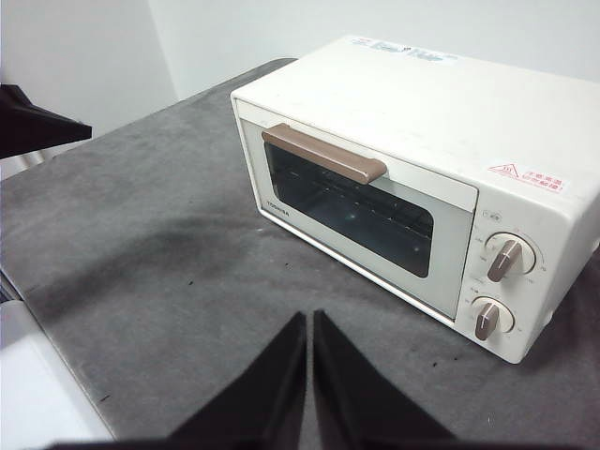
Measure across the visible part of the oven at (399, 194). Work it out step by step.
Actual span ≈ 26.4 cm
Opposite edges: (355, 269), (480, 61)
Apparent span = sqrt((480 - 355)^2 + (269 - 61)^2) = 243 px
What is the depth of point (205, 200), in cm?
66.6
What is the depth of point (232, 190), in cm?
67.8
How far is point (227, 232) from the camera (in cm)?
60.3
